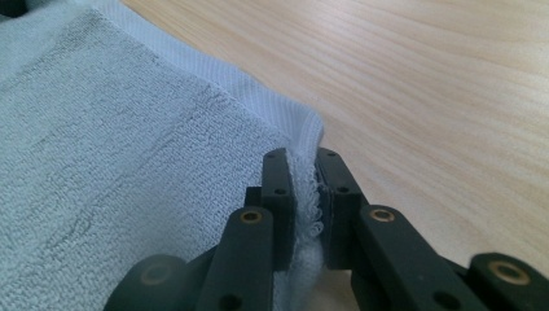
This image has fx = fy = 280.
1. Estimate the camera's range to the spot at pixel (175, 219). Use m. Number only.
0.101
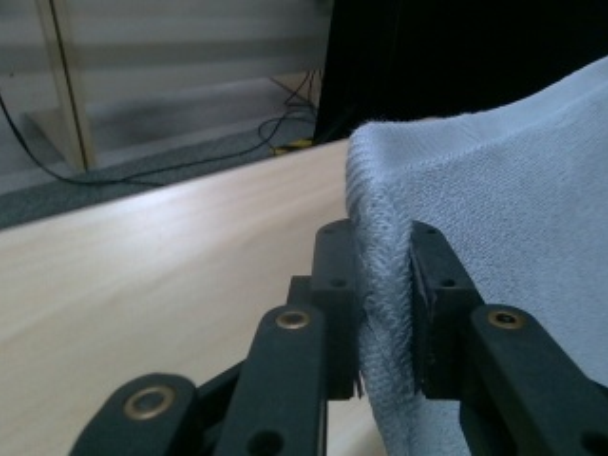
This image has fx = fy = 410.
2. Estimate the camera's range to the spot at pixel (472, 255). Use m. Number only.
0.148
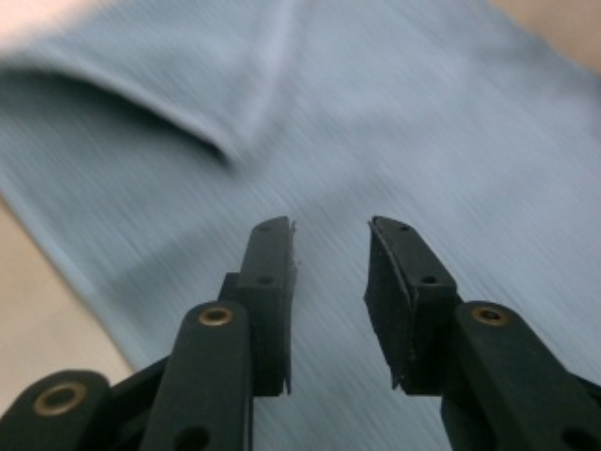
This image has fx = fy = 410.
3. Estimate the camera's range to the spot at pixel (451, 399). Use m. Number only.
0.073
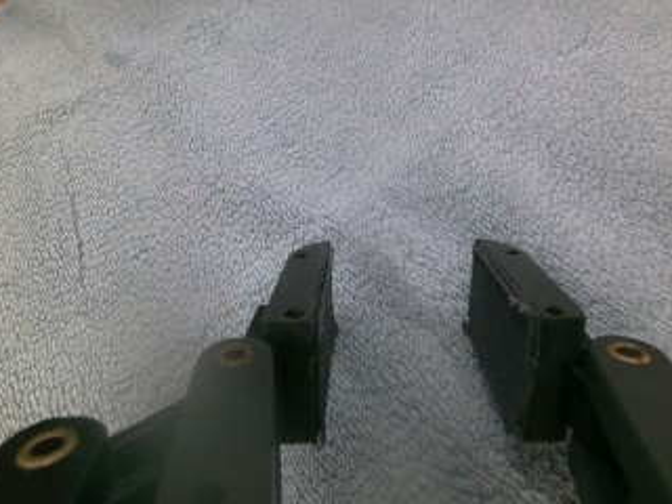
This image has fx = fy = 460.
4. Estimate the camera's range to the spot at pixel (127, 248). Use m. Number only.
0.169
